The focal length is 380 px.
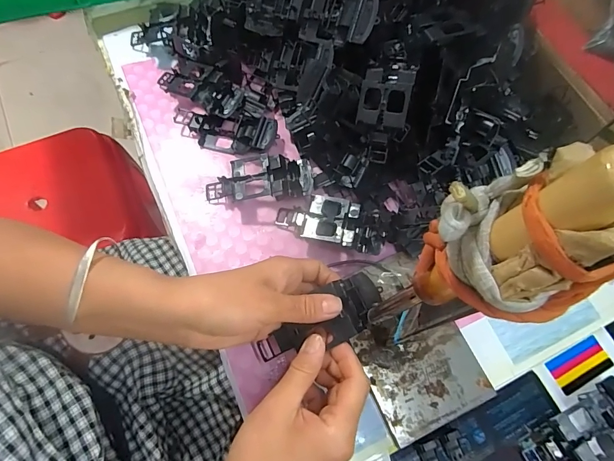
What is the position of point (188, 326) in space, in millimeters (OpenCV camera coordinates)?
(-82, 67, 262)

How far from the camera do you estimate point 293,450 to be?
0.244m

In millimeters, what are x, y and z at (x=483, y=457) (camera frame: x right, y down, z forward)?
(150, 193, 319)

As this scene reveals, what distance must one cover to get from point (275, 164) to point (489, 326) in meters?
0.263

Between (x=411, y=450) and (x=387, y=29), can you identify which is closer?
(x=411, y=450)

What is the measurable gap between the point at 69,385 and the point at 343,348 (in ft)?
0.781

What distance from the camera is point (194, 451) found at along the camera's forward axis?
1.322 ft

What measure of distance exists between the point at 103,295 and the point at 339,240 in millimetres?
199

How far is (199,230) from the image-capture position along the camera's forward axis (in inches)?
15.21

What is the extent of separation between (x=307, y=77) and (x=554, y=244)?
29.1cm

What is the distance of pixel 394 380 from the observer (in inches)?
12.94

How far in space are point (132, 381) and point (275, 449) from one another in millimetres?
205

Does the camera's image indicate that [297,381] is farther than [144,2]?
No

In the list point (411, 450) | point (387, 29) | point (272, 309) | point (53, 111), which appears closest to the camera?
point (272, 309)

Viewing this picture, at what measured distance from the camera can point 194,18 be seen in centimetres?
43.8

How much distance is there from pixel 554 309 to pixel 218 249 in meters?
0.301

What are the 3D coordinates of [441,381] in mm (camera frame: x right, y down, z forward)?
(118, 133, 331)

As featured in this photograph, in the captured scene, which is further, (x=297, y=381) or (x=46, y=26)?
(x=46, y=26)

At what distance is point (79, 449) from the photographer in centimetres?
30.3

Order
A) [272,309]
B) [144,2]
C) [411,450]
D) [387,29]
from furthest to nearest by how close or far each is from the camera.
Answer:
1. [144,2]
2. [387,29]
3. [411,450]
4. [272,309]

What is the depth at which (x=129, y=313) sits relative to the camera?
0.267 metres

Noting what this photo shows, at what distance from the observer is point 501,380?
1.118 feet

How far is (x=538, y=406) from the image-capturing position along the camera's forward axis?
1.100 ft
